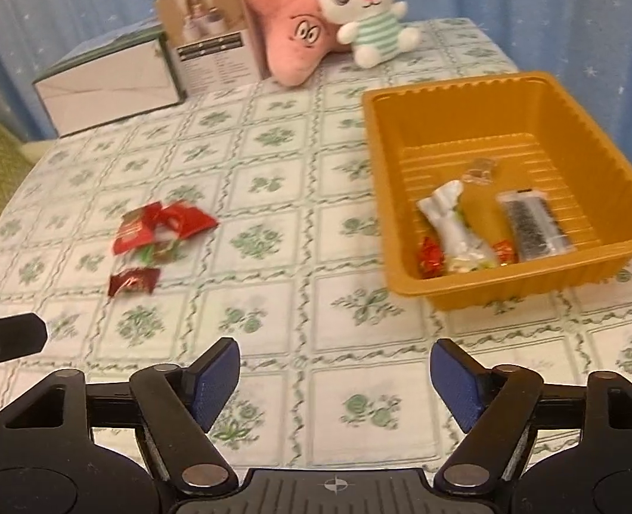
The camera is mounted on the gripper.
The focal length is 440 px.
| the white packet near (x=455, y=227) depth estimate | 0.34 metres. |
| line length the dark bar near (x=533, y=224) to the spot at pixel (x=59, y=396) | 0.34 metres. |
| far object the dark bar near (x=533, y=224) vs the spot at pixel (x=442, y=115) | The spot at pixel (x=442, y=115). |
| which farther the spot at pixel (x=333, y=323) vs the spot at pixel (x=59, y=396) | The spot at pixel (x=333, y=323). |
